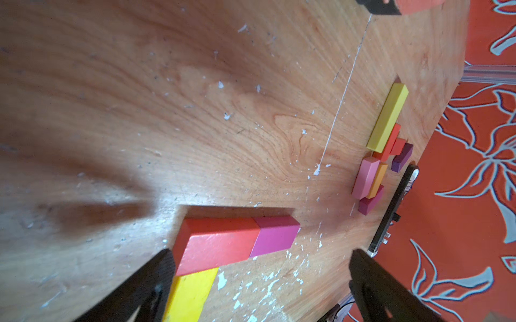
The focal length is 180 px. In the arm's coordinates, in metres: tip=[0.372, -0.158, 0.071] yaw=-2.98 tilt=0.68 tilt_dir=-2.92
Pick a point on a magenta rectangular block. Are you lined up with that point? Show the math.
Magenta rectangular block: pixel (278, 228)
Going straight down, the gripper lands at: (216, 205)
Gap right in the image ≈ 0.049 m
Gap up in the image ≈ -0.040 m
Image right, in the arm's axes = (cos(yaw), sin(yaw)) = (cos(-2.98), sin(-2.98)) = (-0.987, -0.161)
Image up, in the arm's axes = (-sin(yaw), cos(yaw)) = (0.161, -0.987)
Move = gap right × image right + gap up × image up = 0.049 × (-0.987, -0.161) + (-0.040) × (0.161, -0.987) = (-0.055, 0.032) m
New position = tip + move = (0.372, -0.158) + (-0.055, 0.032) = (0.317, -0.126) m
Distance to move = √((-0.055)² + 0.032²) = 0.064 m
Lined up (within 0.02 m)? 0.064 ≥ 0.02, so no
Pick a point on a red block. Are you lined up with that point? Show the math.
Red block: pixel (214, 242)
Going straight down, the gripper lands at: (216, 205)
Gap right in the image ≈ -0.011 m
Gap up in the image ≈ -0.015 m
Image right, in the arm's axes = (cos(yaw), sin(yaw)) = (cos(-2.98), sin(-2.98)) = (-0.987, -0.161)
Image up, in the arm's axes = (-sin(yaw), cos(yaw)) = (0.161, -0.987)
Move = gap right × image right + gap up × image up = -0.011 × (-0.987, -0.161) + (-0.015) × (0.161, -0.987) = (0.008, 0.017) m
New position = tip + move = (0.372, -0.158) + (0.008, 0.017) = (0.380, -0.141) m
Distance to move = √(0.008² + 0.017²) = 0.019 m
Lined up (within 0.02 m)? 0.019 < 0.02, so yes
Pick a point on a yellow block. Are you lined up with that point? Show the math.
Yellow block: pixel (398, 93)
Going straight down, the gripper lands at: (216, 205)
Gap right in the image ≈ 0.262 m
Gap up in the image ≈ 0.055 m
Image right, in the arm's axes = (cos(yaw), sin(yaw)) = (cos(-2.98), sin(-2.98)) = (-0.987, -0.161)
Image up, in the arm's axes = (-sin(yaw), cos(yaw)) = (0.161, -0.987)
Move = gap right × image right + gap up × image up = 0.262 × (-0.987, -0.161) + 0.055 × (0.161, -0.987) = (-0.250, -0.096) m
New position = tip + move = (0.372, -0.158) + (-0.250, -0.096) = (0.122, -0.254) m
Distance to move = √((-0.250)² + (-0.096)²) = 0.268 m
Lined up (within 0.02 m)? 0.268 ≥ 0.02, so no
